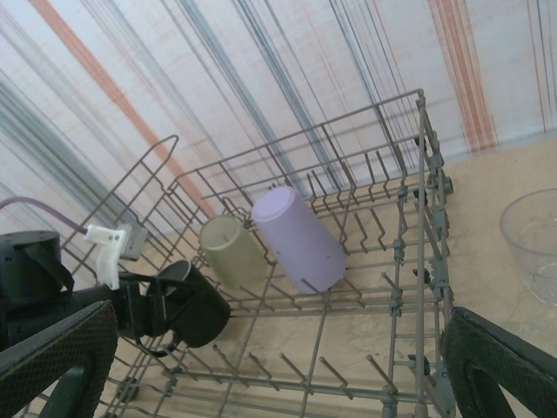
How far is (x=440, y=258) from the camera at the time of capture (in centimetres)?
34.1

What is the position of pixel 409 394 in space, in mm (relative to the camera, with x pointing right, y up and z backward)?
(126, -178, -321)

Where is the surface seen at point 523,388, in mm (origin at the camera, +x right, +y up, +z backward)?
(48, -35, -66)

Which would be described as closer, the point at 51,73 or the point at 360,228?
the point at 360,228

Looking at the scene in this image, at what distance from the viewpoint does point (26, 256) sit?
31.7cm

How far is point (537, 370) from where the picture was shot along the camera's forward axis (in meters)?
0.06

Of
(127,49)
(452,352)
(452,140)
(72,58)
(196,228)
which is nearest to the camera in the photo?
(452,352)

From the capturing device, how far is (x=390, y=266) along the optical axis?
18.44 inches

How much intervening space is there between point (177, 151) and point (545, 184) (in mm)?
676

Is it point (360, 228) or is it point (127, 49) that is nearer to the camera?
point (360, 228)

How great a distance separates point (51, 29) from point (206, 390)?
28.04 inches

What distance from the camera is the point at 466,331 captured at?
0.08m

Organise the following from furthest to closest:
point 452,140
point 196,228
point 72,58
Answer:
point 196,228, point 72,58, point 452,140

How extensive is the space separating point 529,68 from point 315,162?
1.210 feet

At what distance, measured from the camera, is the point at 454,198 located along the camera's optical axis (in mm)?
502

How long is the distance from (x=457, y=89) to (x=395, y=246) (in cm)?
28.5

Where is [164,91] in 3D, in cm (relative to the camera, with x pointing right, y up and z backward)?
(-22.5, 23.0, -68.4)

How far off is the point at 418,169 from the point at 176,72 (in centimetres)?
48.4

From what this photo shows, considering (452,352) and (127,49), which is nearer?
(452,352)

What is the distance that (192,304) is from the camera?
44.1cm

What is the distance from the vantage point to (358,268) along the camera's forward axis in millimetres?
495

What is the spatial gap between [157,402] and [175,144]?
507 millimetres

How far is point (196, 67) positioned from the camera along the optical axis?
0.63 meters
